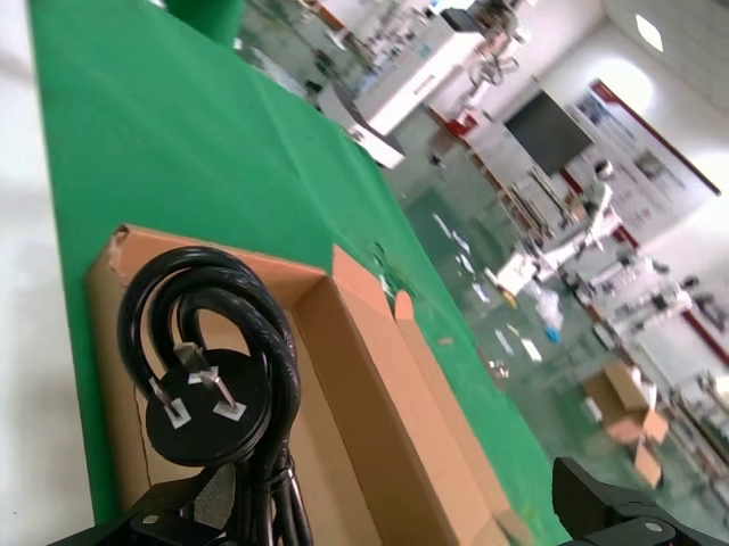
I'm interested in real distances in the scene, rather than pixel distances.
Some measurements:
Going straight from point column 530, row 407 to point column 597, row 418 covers 121.1 cm.
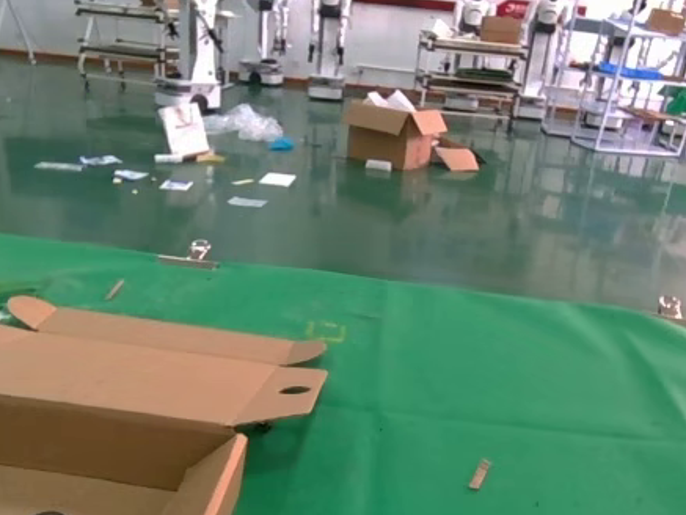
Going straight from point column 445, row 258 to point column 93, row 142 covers 257.1 cm.
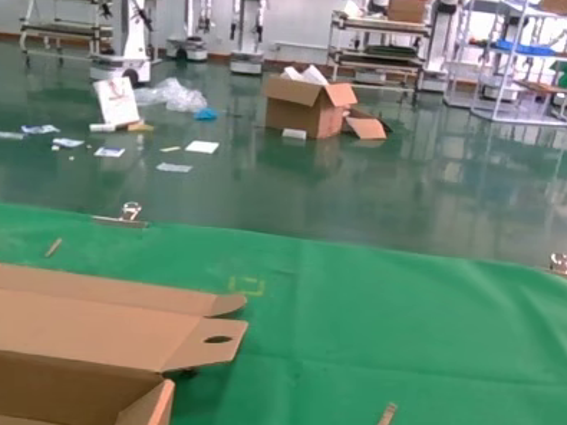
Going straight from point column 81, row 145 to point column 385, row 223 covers 194.6 cm.
